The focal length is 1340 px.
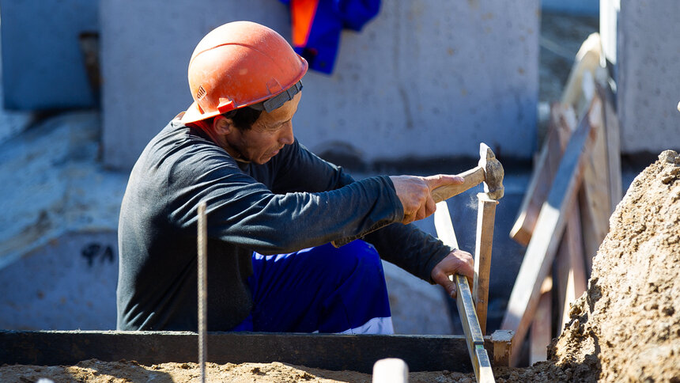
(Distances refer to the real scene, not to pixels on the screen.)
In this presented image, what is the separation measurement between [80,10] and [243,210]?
920 cm

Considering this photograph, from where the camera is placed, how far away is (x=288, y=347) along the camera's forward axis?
4.68m

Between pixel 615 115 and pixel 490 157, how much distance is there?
17.6 ft

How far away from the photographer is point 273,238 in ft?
13.3

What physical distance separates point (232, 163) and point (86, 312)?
16.8 ft

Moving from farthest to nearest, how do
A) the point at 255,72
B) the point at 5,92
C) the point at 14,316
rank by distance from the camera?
the point at 5,92 → the point at 14,316 → the point at 255,72

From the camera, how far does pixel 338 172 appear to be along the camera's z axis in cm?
601

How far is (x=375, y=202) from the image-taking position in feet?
14.1

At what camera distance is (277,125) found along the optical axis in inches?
191

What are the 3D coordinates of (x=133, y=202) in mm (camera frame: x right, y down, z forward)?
(-735, 41, 4758)

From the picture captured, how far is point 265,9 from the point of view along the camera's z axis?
999 cm

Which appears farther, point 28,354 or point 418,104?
point 418,104

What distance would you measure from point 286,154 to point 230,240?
1.55m

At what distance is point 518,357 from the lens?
8.54 metres

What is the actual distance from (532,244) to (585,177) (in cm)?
70

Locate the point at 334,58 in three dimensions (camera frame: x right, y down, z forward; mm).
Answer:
(-38, -975, 9789)

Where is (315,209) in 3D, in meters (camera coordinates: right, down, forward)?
(-0.07, 0.05, 4.11)

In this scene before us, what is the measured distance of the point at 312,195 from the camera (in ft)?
13.8

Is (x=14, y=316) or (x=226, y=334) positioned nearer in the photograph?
(x=226, y=334)

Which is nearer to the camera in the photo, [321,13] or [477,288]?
[477,288]

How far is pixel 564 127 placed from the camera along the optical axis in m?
9.44

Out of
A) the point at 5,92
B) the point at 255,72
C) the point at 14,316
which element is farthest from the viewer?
the point at 5,92

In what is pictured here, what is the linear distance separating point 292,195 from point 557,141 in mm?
5703
